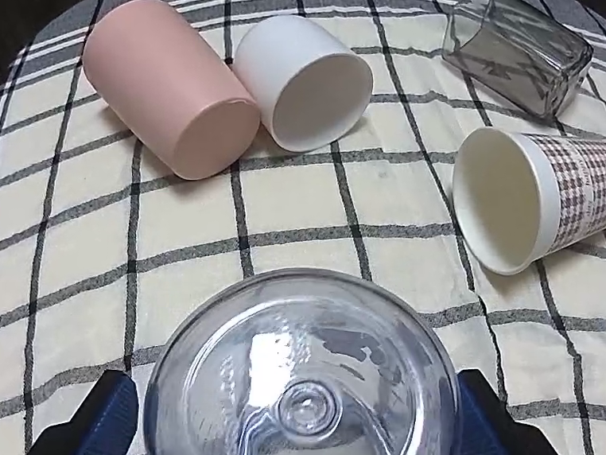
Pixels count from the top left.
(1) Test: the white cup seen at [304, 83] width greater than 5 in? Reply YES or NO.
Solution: NO.
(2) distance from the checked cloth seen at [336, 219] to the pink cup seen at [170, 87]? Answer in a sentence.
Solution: The vector from the checked cloth to the pink cup seen at [170, 87] has a length of 4.5 in.
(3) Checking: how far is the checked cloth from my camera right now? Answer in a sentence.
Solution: Looking through the camera, the checked cloth is about 10.5 in away.
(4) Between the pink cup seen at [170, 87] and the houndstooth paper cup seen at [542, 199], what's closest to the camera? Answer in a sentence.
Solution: Comparing the pink cup seen at [170, 87] and the houndstooth paper cup seen at [542, 199], the smaller distance from the camera belongs to the houndstooth paper cup.
